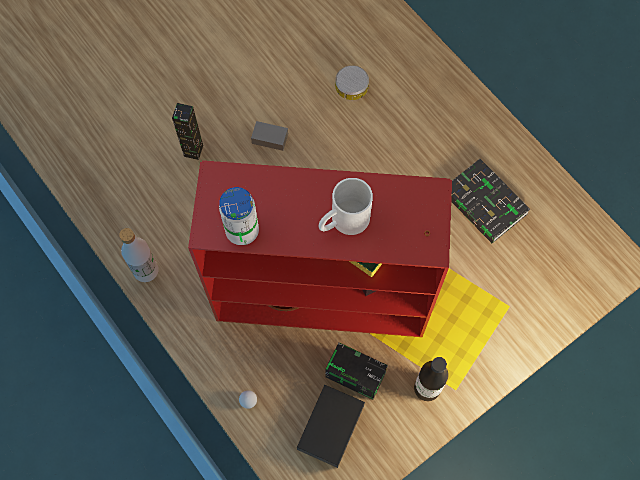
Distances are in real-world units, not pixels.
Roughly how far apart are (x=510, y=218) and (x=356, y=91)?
49.5cm

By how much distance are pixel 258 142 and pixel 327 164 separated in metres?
0.178

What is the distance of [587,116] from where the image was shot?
10.936 ft

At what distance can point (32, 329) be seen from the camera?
305.9 cm

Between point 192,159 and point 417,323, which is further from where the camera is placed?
point 192,159

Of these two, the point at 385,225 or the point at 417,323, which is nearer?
the point at 385,225

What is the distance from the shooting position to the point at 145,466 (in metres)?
2.901

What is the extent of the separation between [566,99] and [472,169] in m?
1.260

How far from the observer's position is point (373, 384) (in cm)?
202.1

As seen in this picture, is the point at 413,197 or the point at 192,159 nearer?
the point at 413,197

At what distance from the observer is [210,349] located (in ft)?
6.996

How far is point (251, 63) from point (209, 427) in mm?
1188

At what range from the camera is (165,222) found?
7.363 ft

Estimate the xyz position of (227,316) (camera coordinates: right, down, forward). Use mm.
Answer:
(-213, 176, 2152)

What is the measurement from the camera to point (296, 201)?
68.31 inches

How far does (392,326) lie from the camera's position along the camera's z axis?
2.142 m

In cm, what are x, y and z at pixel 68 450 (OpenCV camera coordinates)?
(-78.5, 65.7, 291.9)
